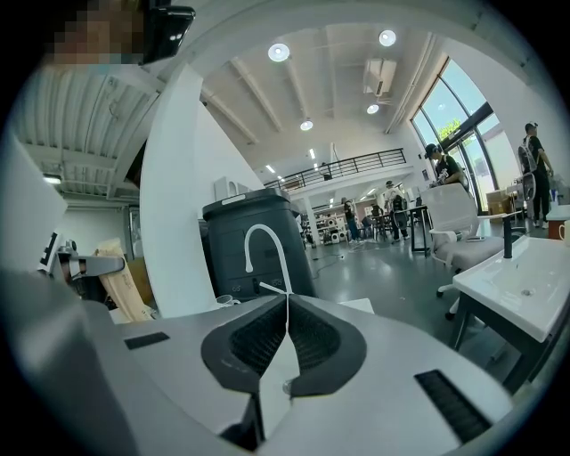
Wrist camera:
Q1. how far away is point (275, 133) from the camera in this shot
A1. Roughly 537.2 centimetres

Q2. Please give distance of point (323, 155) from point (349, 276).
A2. Roughly 530.1 centimetres

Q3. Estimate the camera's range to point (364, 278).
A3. Roughly 170.1 centimetres

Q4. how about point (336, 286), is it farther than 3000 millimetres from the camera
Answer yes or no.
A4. No

